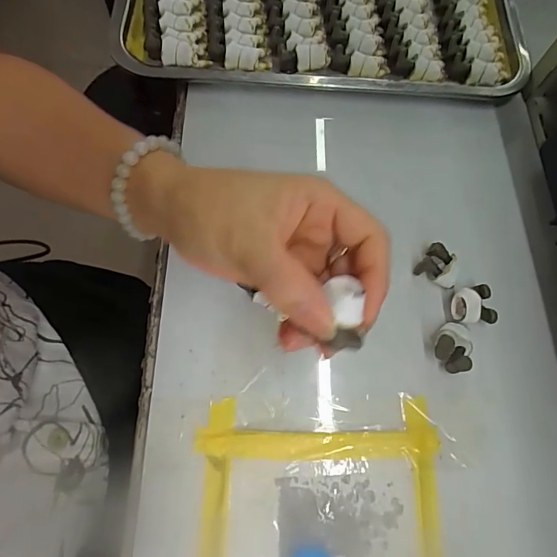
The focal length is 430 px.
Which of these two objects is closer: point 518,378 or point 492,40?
point 518,378

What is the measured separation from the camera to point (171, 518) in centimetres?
24.9

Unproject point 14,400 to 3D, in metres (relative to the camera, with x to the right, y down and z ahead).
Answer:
(-0.142, 0.065, 0.241)

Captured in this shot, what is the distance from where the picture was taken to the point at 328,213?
19.1cm

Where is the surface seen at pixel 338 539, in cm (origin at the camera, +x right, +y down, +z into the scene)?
(3.4, 14.3, 25.0)

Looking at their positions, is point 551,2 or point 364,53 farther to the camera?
point 551,2

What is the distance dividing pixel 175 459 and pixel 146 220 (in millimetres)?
139

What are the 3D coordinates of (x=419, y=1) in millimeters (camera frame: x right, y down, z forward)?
(125, -246, 353)

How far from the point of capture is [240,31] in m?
0.335

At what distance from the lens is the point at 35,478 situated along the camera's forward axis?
28.1cm

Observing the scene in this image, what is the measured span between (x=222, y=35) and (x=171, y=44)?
4.1 centimetres

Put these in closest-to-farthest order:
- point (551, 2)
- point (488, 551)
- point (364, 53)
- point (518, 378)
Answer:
1. point (488, 551)
2. point (518, 378)
3. point (364, 53)
4. point (551, 2)

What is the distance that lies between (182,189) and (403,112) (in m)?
0.225

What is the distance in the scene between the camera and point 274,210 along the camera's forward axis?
18.3 cm

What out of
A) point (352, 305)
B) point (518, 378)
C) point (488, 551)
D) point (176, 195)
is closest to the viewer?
point (352, 305)

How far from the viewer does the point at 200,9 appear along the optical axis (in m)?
0.351

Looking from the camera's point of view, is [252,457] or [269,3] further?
[269,3]

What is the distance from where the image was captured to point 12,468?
0.905ft

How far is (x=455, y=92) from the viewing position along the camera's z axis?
1.094 feet

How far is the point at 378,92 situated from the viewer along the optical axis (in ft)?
1.086

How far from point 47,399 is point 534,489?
319mm

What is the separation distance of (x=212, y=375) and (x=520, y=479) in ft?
0.653

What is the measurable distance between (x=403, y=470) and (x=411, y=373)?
0.185 feet
